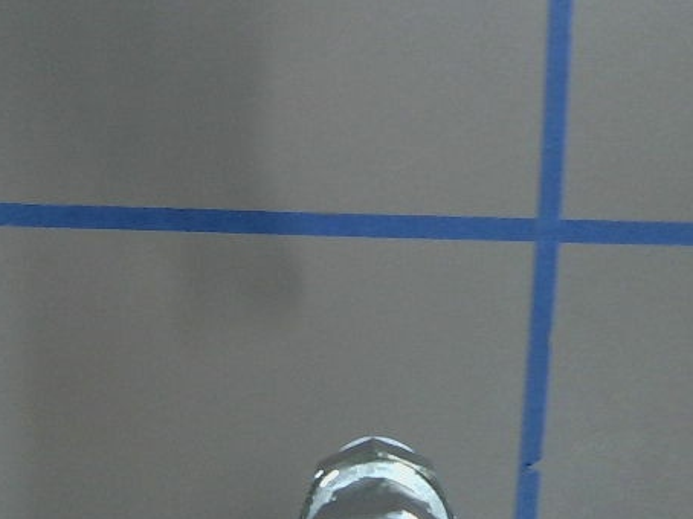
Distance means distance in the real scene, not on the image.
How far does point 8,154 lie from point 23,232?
3.5 centimetres

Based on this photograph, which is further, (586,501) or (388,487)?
(586,501)

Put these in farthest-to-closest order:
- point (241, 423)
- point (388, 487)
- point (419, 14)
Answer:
point (241, 423) → point (419, 14) → point (388, 487)

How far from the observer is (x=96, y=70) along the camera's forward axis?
0.30 metres

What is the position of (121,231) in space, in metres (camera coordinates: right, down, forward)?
(-0.099, -0.012, 0.309)

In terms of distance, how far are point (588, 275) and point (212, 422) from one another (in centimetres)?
17.8

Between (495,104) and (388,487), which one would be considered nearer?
(388,487)

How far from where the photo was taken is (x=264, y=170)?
0.31 meters

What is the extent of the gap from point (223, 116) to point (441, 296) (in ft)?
0.40

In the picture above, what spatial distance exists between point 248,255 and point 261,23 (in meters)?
0.10

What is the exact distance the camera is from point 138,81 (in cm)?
30.2

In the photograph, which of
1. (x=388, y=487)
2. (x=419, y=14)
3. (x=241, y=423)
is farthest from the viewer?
(x=241, y=423)

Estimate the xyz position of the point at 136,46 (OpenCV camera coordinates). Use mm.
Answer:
(-90, -92, 300)

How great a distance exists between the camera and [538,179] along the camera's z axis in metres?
0.31

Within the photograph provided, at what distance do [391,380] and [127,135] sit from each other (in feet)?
0.52

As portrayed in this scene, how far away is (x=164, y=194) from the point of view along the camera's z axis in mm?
307

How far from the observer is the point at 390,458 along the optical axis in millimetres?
214

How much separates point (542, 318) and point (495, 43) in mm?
120

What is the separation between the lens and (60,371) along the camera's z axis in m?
0.32

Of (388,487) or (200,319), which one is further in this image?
(200,319)

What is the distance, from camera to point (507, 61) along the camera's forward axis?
0.30 meters

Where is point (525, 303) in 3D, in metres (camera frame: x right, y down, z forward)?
(0.078, 0.019, 0.312)

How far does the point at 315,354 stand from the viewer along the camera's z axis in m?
0.32
